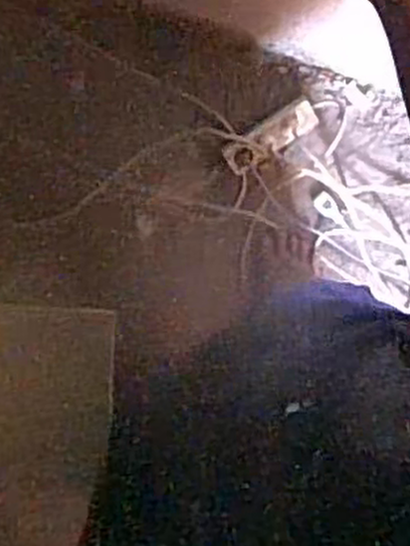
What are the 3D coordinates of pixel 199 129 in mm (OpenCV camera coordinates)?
(-11, -269, 1477)

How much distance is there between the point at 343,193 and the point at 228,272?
0.270 metres

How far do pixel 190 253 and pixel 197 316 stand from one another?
12.2 cm

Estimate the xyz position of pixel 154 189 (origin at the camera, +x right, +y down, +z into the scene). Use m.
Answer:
(-0.095, -0.160, 1.512)

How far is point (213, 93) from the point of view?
1.464m

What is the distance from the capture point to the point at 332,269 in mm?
1504

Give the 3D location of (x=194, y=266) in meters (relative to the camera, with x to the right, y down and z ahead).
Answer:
(-0.019, -0.015, 1.542)

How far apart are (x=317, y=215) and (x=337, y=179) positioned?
7.8cm

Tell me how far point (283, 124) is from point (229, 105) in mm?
114

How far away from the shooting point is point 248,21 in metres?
1.410

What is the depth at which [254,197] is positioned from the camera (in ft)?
4.879

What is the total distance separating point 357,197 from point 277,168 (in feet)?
0.522

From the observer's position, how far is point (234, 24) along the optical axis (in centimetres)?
141.4

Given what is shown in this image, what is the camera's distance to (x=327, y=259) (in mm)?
1502

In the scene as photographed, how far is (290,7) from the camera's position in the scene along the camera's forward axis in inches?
54.62

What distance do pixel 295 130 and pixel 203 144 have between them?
0.585 ft

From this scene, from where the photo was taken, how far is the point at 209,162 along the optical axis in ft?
4.884

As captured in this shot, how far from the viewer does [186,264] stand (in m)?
1.542
